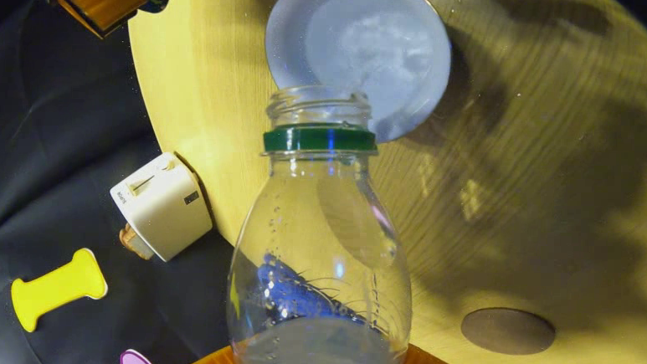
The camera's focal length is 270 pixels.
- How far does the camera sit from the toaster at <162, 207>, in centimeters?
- ~39.7 cm
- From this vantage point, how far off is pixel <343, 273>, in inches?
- ~2.7 in
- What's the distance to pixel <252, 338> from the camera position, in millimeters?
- ~66 mm
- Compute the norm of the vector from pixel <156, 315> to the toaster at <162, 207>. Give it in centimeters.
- ~22.7 cm
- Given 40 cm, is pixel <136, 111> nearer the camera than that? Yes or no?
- No
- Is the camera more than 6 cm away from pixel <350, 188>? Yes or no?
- Yes
